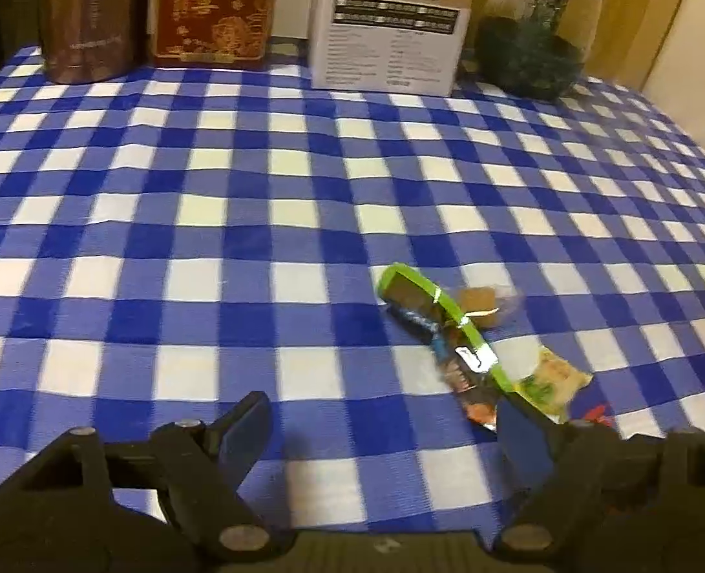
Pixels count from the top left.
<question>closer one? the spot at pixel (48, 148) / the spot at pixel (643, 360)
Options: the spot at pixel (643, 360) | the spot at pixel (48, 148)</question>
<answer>the spot at pixel (643, 360)</answer>
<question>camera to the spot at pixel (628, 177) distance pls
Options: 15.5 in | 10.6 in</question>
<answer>15.5 in</answer>
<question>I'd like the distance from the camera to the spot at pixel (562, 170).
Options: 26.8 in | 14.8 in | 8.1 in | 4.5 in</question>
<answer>14.8 in</answer>
